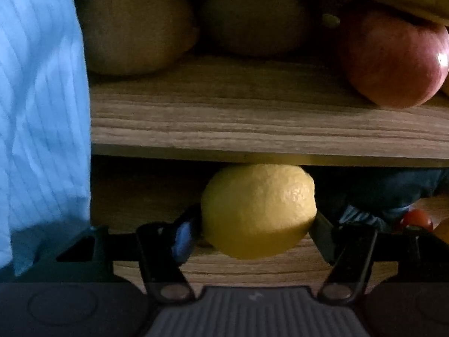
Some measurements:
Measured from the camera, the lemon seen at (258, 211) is 11.8 cm away.
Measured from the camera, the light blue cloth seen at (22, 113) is 6.1 cm away.
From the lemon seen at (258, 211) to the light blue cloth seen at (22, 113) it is 9.9 cm.
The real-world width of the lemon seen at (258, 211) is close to 5.4 cm.
